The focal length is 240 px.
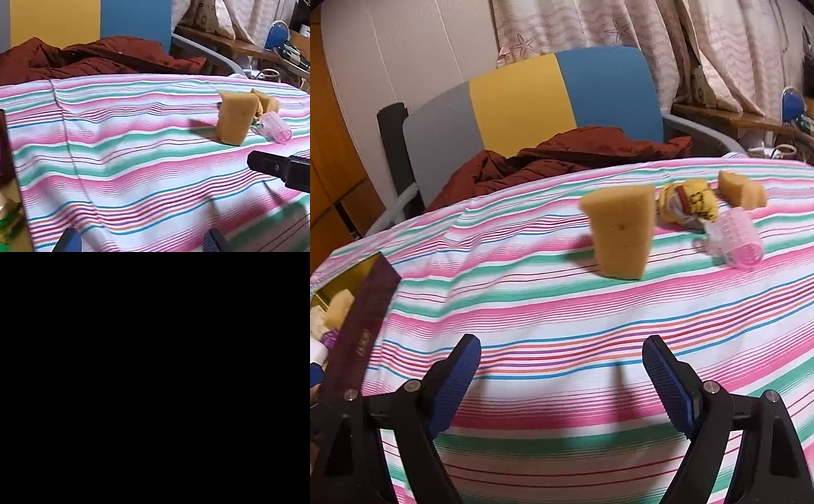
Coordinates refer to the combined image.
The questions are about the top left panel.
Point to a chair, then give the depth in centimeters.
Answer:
(54,15), 84.0 centimeters

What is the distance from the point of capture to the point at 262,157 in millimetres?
194

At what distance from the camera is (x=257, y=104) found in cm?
32.6

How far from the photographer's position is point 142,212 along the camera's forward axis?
0.699 ft

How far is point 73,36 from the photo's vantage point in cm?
91.7

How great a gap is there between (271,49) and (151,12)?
138.1 centimetres

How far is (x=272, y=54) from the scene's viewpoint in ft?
4.58

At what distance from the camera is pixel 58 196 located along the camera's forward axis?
0.657 ft

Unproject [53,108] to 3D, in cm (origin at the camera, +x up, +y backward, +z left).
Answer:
(3.1, -33.8, 15.4)

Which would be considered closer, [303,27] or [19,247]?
[19,247]

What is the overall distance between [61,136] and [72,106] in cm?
8.5

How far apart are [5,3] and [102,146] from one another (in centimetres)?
85.8

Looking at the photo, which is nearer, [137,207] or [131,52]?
[137,207]

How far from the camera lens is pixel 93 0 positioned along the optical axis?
903 mm

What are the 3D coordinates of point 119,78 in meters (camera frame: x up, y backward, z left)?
(0.101, -0.491, 0.073)

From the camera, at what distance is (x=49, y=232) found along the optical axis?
0.568ft

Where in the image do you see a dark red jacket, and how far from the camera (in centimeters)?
(85, 61), 59.1 centimeters

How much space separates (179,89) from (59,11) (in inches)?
27.23

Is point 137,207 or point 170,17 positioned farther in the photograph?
point 170,17
